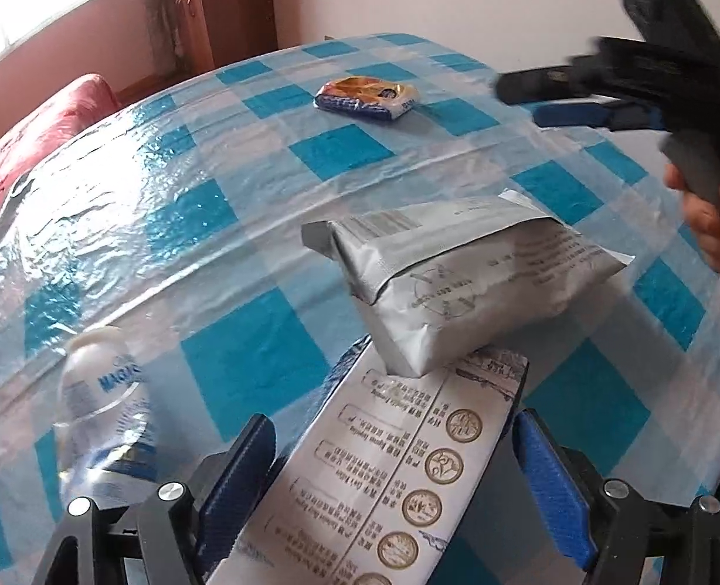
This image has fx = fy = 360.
For the checked tablecloth at pixel [260, 350] and the white printed paper packet at pixel [376, 502], which is farther from the camera?
=> the checked tablecloth
When you look at this photo, can you tell me which of the two, the spot at pixel [607, 179] or the spot at pixel [332, 568], is positioned farther away from the camera that took it?
=> the spot at pixel [607, 179]
Work out how far the spot at pixel [121, 155] is from the camera's viewpoint.
=> 26.0 centimeters
The spot at pixel [141, 226] and the spot at pixel [399, 377]: which one is nearer to the camera?
=> the spot at pixel [399, 377]
Which is more close to camera, the spot at pixel [555, 356] or the spot at pixel [116, 241]?
=> the spot at pixel [555, 356]
Estimate the true distance between the spot at pixel [332, 568] and the white printed paper packet at pixel [376, 502].
=> 2.4 centimeters
Estimate the real-world distance between the checked tablecloth at pixel [260, 350] and the spot at pixel [141, 226].
=> 13.2 centimeters
